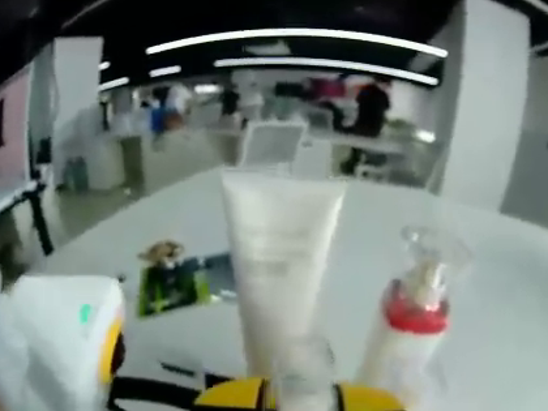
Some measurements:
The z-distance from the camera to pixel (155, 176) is 2.69 meters.
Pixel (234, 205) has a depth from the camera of 0.14 meters.
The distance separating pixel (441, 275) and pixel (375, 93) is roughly 3.90 meters.
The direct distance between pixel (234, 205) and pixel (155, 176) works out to 2.84 meters.
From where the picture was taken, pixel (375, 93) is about 3.44 meters away.
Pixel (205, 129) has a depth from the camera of 2.47 meters.
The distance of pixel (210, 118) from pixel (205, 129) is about 0.56 meters.
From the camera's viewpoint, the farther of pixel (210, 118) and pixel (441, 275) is pixel (210, 118).
